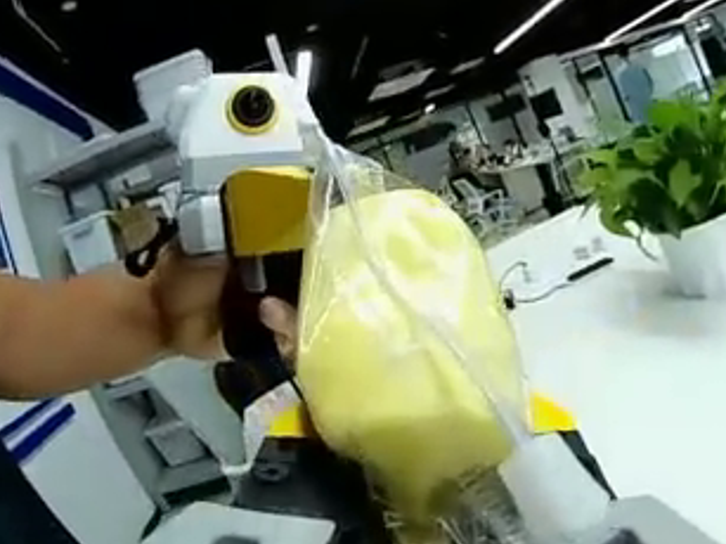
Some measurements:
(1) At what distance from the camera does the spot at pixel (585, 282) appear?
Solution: 102.4 cm.
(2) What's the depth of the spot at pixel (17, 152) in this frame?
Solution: 224.2 cm.
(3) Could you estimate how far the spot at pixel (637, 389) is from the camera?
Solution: 55.9 cm.
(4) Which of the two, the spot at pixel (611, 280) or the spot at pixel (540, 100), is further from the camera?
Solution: The spot at pixel (540, 100).
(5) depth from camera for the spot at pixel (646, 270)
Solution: 89.7 cm.
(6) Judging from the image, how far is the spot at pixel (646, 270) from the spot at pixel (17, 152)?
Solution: 290.7 cm.
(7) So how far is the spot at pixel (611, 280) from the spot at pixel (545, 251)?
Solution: 45.5 cm.
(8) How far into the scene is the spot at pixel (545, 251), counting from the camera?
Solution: 139.9 cm.
